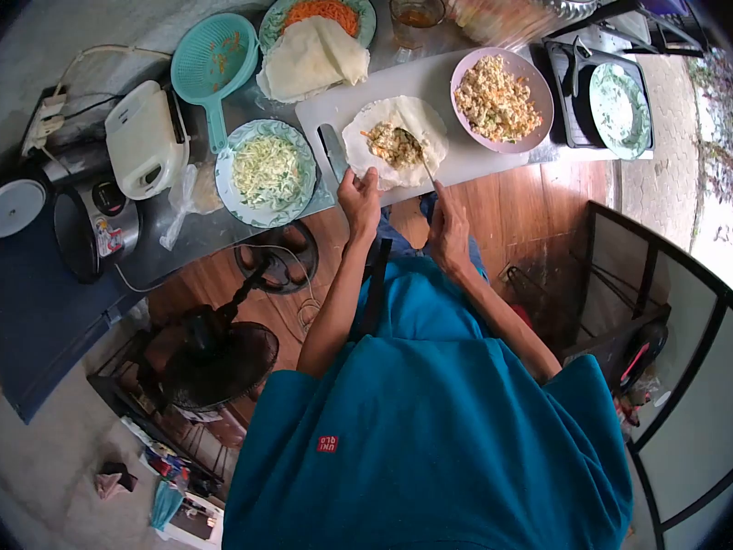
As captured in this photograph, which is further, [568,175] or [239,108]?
[568,175]

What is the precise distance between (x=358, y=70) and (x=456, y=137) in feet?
0.700

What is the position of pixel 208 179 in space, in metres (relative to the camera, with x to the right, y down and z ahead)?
(-0.313, -0.192, 0.472)

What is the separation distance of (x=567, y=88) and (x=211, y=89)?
2.279 feet

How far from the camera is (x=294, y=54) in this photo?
36.8 cm

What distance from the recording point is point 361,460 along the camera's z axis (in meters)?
0.208

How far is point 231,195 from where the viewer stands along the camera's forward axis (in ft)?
1.697

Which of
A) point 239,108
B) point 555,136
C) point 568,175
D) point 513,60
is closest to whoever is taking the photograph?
point 513,60

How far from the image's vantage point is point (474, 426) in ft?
0.708

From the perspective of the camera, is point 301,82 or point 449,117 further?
point 449,117

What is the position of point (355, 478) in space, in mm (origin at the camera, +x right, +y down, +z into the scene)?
(-8, 170, 190)

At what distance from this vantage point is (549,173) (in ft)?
3.651

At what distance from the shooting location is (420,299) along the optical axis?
45.9 cm

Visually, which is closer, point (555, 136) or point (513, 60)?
point (513, 60)

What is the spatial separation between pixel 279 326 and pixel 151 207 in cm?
125.6

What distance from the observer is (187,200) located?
1.405 feet

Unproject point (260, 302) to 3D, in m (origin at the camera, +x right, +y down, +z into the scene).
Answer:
(-0.663, 0.170, 1.667)

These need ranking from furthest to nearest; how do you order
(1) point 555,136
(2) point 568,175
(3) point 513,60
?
1. (2) point 568,175
2. (1) point 555,136
3. (3) point 513,60

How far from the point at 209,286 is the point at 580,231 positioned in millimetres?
2293

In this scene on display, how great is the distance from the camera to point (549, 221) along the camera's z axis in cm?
123.4

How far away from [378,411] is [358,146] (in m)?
0.423

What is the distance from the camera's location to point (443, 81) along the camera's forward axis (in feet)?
1.341

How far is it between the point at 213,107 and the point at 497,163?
52.6cm
